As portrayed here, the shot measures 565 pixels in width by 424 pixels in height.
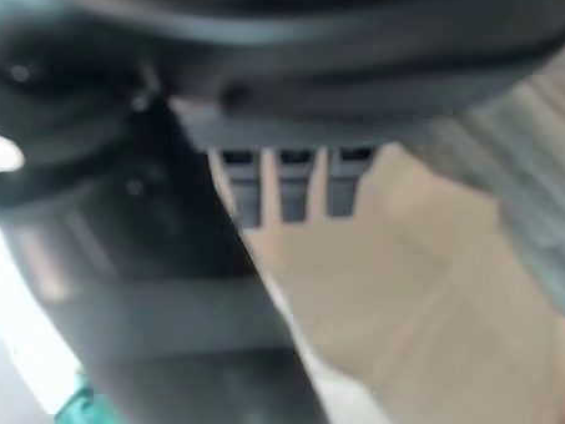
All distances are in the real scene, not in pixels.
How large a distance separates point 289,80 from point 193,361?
0.055 m

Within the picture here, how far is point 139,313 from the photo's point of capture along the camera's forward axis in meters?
0.068

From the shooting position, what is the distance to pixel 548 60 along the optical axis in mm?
68

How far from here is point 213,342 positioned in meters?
0.073

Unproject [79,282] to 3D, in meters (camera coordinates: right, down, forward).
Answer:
(-0.035, 0.012, 0.065)

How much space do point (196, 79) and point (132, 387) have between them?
58 millimetres

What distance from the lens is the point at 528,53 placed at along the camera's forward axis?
0.064 m

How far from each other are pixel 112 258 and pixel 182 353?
2.2cm

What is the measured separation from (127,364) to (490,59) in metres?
0.084

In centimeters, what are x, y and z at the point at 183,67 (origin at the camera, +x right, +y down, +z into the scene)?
(-1.6, -2.4, 6.4)

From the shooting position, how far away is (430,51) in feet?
0.206

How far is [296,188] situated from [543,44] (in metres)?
0.082

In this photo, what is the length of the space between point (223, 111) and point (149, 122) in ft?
0.044

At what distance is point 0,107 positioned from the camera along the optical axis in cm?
6.2

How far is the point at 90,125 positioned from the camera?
63 mm

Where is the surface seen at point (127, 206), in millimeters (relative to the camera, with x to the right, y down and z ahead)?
(-26, -1, 64)

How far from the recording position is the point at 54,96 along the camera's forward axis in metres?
0.063

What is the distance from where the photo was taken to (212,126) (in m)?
0.076
